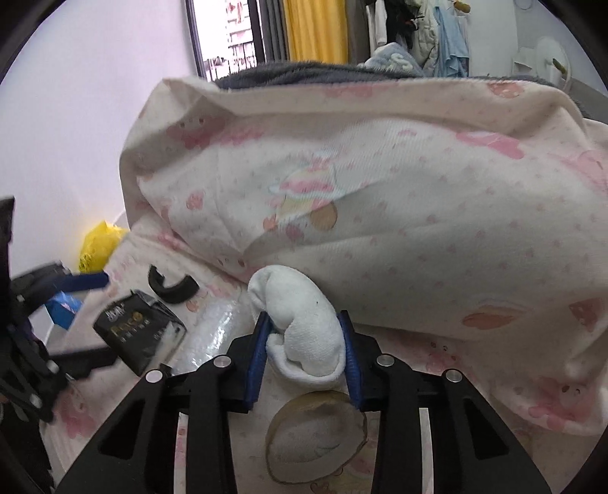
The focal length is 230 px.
> Given the surface at column 446, row 244 and the surface at column 112, row 288, return the one closer to the camera.
Measured from the camera, the closer of the surface at column 446, row 244 and the surface at column 112, row 288 is the surface at column 446, row 244.
> Camera-to-surface at column 262, row 149 range? [cm]
The surface at column 262, row 149 is at a depth of 16 centimetres.
> Work out which of the surface at column 307, row 383 and the surface at column 225, row 442 is closer to the camera.
Of the surface at column 225, row 442 and the surface at column 307, row 383, the one nearer the lens is the surface at column 225, row 442.
> How much distance separates the camera from the surface at column 118, row 263? [cm]
In this image, the depth of the surface at column 118, row 263 is roughly 21 centimetres.
